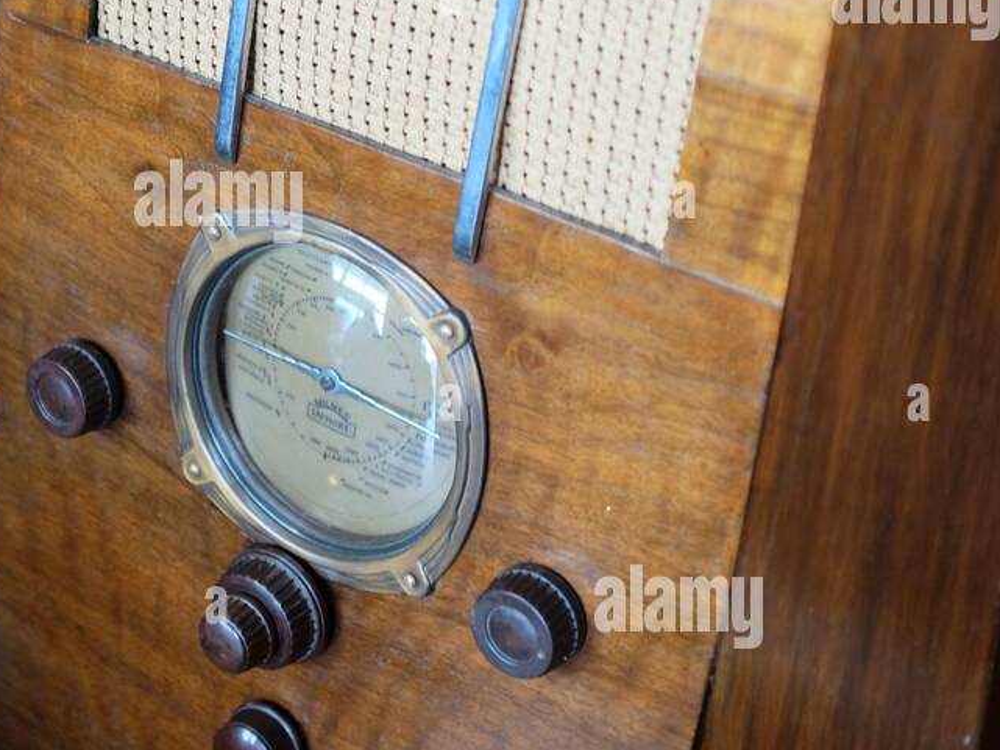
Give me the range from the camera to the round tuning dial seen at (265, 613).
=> 99.6 centimetres
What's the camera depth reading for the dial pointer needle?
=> 98.4 centimetres
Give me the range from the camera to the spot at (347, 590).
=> 99.8 centimetres
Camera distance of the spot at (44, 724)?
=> 112.0 centimetres
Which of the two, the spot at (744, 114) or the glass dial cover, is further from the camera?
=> the glass dial cover
